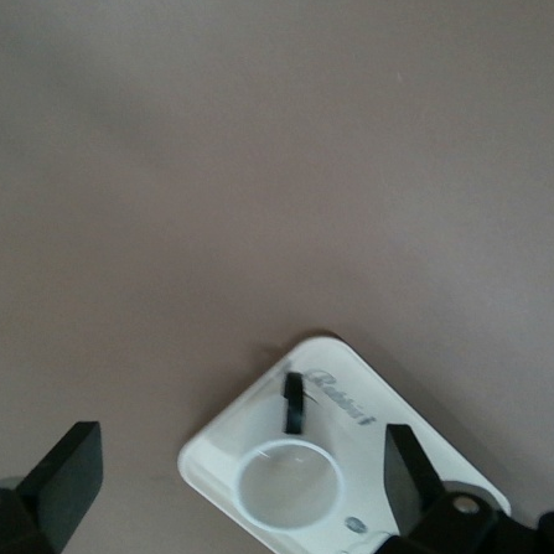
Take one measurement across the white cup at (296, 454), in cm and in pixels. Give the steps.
Actual span ≈ 11.9 cm
Opposite edges: (279, 532), (308, 400)
Apparent span = √((308 − 279)² + (532 − 400)²) = 135 px
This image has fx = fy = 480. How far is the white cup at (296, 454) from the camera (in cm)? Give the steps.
Distance from the camera = focal length × actual span ÷ apparent span = 480 × 11.9 ÷ 135 = 42.3 cm
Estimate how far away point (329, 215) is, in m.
0.42
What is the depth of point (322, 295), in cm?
44.6
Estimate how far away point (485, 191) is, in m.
0.42
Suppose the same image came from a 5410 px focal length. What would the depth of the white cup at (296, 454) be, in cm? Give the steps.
Distance from the camera = focal length × actual span ÷ apparent span = 5410 × 11.9 ÷ 135 = 476.9 cm
